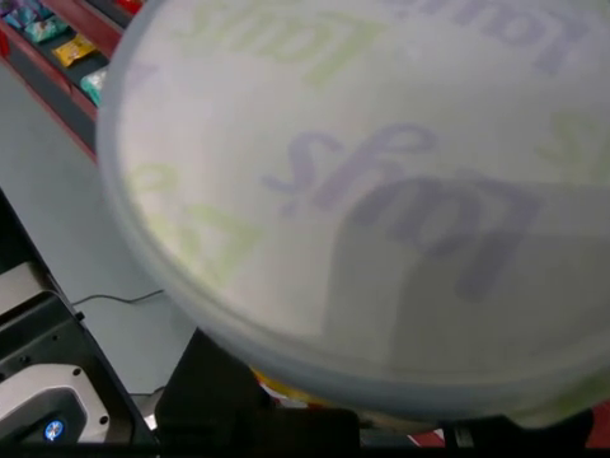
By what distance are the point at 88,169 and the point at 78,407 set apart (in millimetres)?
1409

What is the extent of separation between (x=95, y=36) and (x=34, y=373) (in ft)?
1.312

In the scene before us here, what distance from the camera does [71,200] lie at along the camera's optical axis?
1550 mm

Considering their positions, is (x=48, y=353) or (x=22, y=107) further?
(x=22, y=107)

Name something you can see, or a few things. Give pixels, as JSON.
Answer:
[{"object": "lid", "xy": [404, 191]}]

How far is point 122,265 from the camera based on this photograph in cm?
138.7

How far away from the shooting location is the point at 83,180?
5.214 feet

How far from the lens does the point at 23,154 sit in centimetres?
168.5

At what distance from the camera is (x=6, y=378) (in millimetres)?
405

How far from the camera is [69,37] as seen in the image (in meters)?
1.182

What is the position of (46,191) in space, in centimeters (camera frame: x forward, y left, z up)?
(158.3, 97.1, 14.1)

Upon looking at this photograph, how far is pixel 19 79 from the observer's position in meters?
1.862

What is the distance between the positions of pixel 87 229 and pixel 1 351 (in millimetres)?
1169

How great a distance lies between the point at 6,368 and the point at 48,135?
1.597 meters

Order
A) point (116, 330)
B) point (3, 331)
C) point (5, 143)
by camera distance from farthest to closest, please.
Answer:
point (5, 143), point (116, 330), point (3, 331)

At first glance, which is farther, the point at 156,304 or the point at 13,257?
the point at 156,304

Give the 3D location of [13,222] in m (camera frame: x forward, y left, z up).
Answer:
(0.496, 0.343, 0.008)

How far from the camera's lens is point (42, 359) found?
41.9cm
